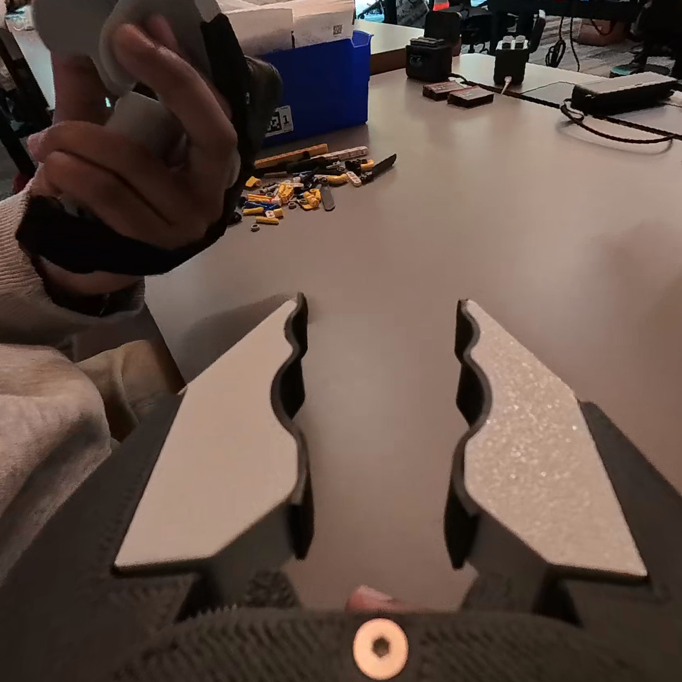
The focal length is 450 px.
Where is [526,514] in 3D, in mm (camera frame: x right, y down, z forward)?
(29, 27, 66)

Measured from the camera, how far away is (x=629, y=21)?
5.090 feet

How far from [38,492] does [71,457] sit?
22 millimetres

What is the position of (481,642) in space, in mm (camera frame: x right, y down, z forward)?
(16, 34, 49)

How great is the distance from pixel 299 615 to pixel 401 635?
12 millimetres

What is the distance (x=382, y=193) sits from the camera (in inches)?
17.82

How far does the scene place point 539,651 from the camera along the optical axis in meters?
0.048

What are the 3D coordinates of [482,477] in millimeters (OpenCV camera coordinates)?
(24, 23, 73)

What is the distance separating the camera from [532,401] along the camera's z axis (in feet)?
0.286

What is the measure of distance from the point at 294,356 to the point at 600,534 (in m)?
0.069

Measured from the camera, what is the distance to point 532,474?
0.237 ft

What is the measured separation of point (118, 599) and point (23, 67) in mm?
1805

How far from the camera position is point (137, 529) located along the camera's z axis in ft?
0.229

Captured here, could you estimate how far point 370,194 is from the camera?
452 mm

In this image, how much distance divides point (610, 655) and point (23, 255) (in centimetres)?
29.4

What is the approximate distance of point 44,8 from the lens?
185mm

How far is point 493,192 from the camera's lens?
1.402 feet
